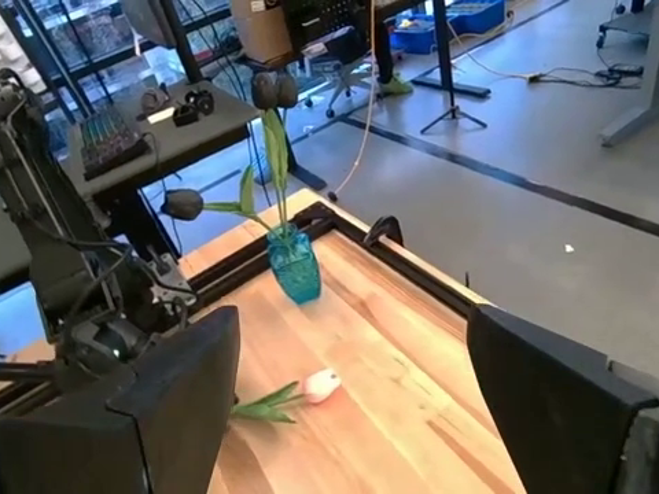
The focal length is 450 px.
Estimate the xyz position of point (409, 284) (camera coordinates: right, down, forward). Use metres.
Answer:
(0.122, 0.057, 0.685)

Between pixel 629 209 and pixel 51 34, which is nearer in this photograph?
pixel 629 209

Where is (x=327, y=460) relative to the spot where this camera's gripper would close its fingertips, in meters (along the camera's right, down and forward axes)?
(-0.010, 0.223, 0.394)

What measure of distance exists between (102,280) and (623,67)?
3400mm

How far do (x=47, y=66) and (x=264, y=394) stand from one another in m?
3.058

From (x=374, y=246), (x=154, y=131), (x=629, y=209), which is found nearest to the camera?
(x=374, y=246)

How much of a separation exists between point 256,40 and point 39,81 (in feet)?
4.709

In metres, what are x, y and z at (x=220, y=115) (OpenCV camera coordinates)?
(-0.275, -0.330, 1.116)

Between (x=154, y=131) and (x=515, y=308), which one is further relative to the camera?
(x=515, y=308)

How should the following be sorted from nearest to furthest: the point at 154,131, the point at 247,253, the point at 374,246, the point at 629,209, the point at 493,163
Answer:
1. the point at 374,246
2. the point at 247,253
3. the point at 154,131
4. the point at 629,209
5. the point at 493,163

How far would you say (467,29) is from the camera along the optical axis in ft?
13.013

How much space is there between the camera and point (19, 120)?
0.500 metres

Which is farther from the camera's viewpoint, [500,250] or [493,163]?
[493,163]

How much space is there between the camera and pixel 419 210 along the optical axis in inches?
91.98

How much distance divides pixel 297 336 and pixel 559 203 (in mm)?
1826

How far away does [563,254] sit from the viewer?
1.834 meters

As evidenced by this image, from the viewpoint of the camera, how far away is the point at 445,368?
1.838 ft

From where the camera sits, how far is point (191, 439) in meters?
0.076

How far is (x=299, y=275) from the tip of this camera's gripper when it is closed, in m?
0.571

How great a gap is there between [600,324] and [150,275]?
4.896 ft

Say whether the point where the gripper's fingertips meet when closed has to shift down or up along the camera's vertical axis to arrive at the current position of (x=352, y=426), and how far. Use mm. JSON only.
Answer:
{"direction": "down", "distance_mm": 194}

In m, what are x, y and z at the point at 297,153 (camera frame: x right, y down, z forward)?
(-0.237, -0.682, 3.245)

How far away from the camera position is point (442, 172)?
2.553m

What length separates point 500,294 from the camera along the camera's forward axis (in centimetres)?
176.3

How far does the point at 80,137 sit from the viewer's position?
3.865 feet

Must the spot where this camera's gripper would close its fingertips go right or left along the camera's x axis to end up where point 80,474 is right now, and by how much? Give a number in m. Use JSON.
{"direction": "left", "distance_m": 0.034}

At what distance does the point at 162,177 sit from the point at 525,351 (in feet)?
3.408
